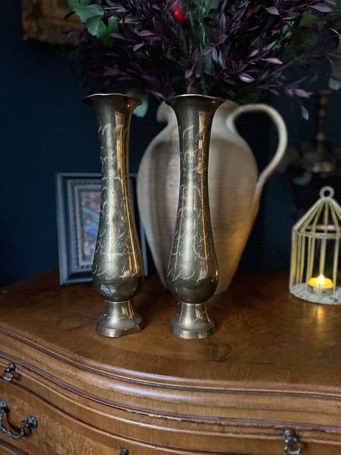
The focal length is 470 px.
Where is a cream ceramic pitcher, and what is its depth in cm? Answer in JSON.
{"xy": [221, 185], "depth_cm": 65.9}
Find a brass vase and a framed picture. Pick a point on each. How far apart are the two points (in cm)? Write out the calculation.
Brass vase: pixel (192, 221), depth ≈ 57.0 cm
Framed picture: pixel (84, 224), depth ≈ 77.5 cm
Offset across the image ≈ 16.9 cm
Depth offset = 77.5 − 57.0 = 20.5 cm
Straight-line distance = √(offset across the image² + depth offset²) = √(16.9² + 20.5²) = 26.6 cm
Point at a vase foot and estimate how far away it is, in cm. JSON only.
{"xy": [119, 319], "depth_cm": 59.3}
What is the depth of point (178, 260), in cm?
57.2
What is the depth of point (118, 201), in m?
0.58
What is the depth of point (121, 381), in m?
0.51
